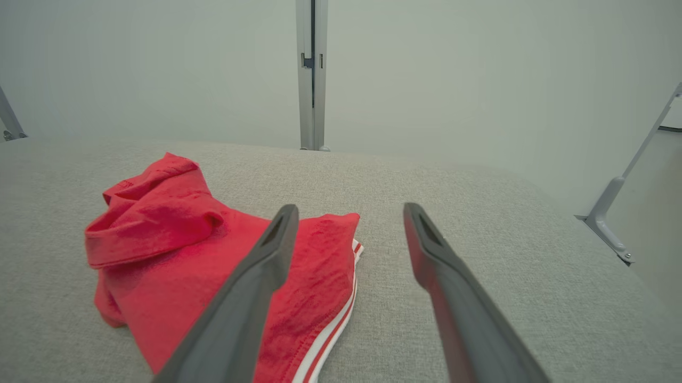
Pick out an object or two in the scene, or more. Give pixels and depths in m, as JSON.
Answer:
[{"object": "striped hem", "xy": [330, 325], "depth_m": 0.177}]

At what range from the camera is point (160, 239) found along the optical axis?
18.2 cm

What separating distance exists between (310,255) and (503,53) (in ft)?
2.447

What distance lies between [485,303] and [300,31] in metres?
0.750

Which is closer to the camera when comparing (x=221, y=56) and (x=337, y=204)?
(x=337, y=204)

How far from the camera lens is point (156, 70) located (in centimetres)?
72.8

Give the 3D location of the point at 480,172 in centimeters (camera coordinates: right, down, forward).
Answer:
(24.5, -3.1, 45.3)

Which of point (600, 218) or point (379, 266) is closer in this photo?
point (379, 266)

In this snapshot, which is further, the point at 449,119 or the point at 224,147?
the point at 449,119

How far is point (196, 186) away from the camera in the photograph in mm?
224

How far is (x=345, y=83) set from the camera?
722mm

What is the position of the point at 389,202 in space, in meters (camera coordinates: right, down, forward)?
(0.064, 0.016, 0.340)

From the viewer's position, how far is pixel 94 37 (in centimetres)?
69.0

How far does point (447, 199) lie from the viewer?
36.0cm

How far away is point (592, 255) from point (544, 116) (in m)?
0.579

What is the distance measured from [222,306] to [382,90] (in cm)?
74.2

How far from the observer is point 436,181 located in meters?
0.405

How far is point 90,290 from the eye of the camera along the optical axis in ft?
0.683
